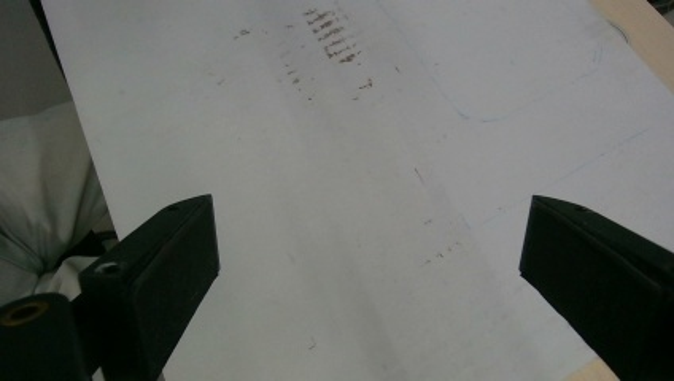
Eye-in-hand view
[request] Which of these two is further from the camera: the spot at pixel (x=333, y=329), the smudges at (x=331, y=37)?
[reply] The farther one is the smudges at (x=331, y=37).
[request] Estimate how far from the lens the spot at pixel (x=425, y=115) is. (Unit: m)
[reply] Close to 0.310 m.
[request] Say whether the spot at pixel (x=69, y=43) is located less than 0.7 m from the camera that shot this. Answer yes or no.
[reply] Yes.
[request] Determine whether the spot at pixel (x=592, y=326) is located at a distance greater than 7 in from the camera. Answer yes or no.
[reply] No.
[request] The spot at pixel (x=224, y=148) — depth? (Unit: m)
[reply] Depth: 0.292 m.
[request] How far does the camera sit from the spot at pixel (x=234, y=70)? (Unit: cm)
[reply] 31.7 cm, roughly.
